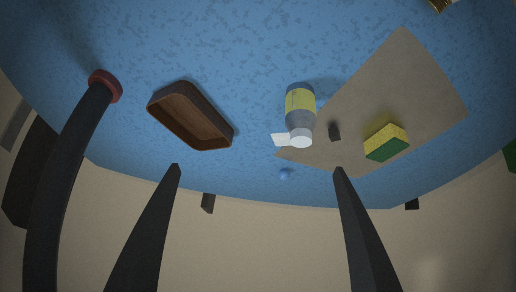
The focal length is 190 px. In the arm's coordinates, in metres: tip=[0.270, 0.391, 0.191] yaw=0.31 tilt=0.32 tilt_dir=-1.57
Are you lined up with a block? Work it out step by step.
Block: pixel (334, 134)
Spot straight below the gripper: (274, 36)
Offset right in the image: about 0.134 m
Offset up in the image: about -0.175 m
Image right, in the arm's axes = (cos(yaw), sin(yaw)) = (cos(0.31), sin(0.31)) = (0.952, 0.305)
Image up, in the arm's axes = (-sin(yaw), cos(yaw)) = (-0.305, 0.952)
Move = offset right * image right + offset up * image up = 0.134 * (0.952, 0.305) + (-0.175) * (-0.305, 0.952) = (0.181, -0.126) m
Target = tip + move = (0.270, 0.391) + (0.181, -0.126) = (0.451, 0.265) m
Distance to move = sqrt(0.181^2 + (-0.126)^2) = 0.221 m
Lined up (within 0.02 m)? 0.221 >= 0.02, so no
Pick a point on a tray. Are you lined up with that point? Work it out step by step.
Tray: pixel (189, 117)
Spot straight below the gripper: (274, 36)
Offset right in the image: about -0.164 m
Offset up in the image: about -0.190 m
Image right, in the arm's axes = (cos(yaw), sin(yaw)) = (cos(0.31), sin(0.31)) = (0.952, 0.305)
Image up, in the arm's axes = (-sin(yaw), cos(yaw)) = (-0.305, 0.952)
Move = offset right * image right + offset up * image up = -0.164 * (0.952, 0.305) + (-0.190) * (-0.305, 0.952) = (-0.098, -0.231) m
Target = tip + move = (0.270, 0.391) + (-0.098, -0.231) = (0.172, 0.160) m
Distance to move = sqrt((-0.098)^2 + (-0.231)^2) = 0.251 m
Lined up (within 0.02 m)? 0.251 >= 0.02, so no
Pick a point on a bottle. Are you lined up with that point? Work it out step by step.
Bottle: pixel (300, 114)
Spot straight below the gripper: (274, 36)
Offset right in the image: about 0.045 m
Offset up in the image: about -0.073 m
Image right, in the arm's axes = (cos(yaw), sin(yaw)) = (cos(0.31), sin(0.31)) = (0.952, 0.305)
Image up, in the arm's axes = (-sin(yaw), cos(yaw)) = (-0.305, 0.952)
Move = offset right * image right + offset up * image up = 0.045 * (0.952, 0.305) + (-0.073) * (-0.305, 0.952) = (0.065, -0.056) m
Target = tip + move = (0.270, 0.391) + (0.065, -0.056) = (0.335, 0.335) m
Distance to move = sqrt(0.065^2 + (-0.056)^2) = 0.086 m
Lined up (within 0.02 m)? 0.086 >= 0.02, so no
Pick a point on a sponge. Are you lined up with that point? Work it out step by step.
Sponge: pixel (386, 143)
Spot straight below the gripper: (274, 36)
Offset right in the image: about 0.239 m
Offset up in the image: about -0.152 m
Image right, in the arm's axes = (cos(yaw), sin(yaw)) = (cos(0.31), sin(0.31)) = (0.952, 0.305)
Image up, in the arm's axes = (-sin(yaw), cos(yaw)) = (-0.305, 0.952)
Move = offset right * image right + offset up * image up = 0.239 * (0.952, 0.305) + (-0.152) * (-0.305, 0.952) = (0.274, -0.072) m
Target = tip + move = (0.270, 0.391) + (0.274, -0.072) = (0.544, 0.319) m
Distance to move = sqrt(0.274^2 + (-0.072)^2) = 0.283 m
Lined up (within 0.02 m)? 0.283 >= 0.02, so no
